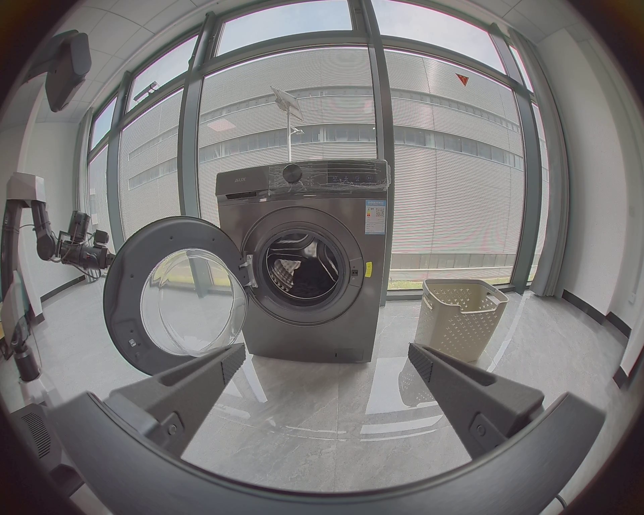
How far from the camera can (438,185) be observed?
100.0cm

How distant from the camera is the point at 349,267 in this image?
592 millimetres

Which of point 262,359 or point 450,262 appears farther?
point 450,262

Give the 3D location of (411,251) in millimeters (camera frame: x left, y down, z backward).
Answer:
(-635, -39, -1166)

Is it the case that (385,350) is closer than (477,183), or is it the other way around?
(385,350)

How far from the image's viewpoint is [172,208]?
126.3cm

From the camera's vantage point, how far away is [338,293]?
2.044 feet

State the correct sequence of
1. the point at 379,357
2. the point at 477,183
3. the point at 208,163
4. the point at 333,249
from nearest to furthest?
the point at 333,249, the point at 379,357, the point at 477,183, the point at 208,163

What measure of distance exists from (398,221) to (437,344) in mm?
784

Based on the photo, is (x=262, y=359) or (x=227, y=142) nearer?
(x=262, y=359)

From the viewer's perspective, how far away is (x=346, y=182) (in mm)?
498

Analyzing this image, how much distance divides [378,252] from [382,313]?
0.708 meters

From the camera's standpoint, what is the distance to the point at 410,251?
1165 millimetres

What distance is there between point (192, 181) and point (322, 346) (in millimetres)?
1498

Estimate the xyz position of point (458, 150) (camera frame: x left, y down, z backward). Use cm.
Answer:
(-94.3, -74.2, -90.2)

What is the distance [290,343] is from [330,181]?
66.1 centimetres

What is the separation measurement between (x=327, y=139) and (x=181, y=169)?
1108mm

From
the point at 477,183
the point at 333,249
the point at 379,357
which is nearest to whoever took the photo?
the point at 333,249

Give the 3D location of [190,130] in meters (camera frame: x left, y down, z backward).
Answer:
(1.051, -1.008, -0.980)

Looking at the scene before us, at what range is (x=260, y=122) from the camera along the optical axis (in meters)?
1.026

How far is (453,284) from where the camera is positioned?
30.04 inches

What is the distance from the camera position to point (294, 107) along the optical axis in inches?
37.86

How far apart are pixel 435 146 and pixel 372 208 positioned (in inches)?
36.17
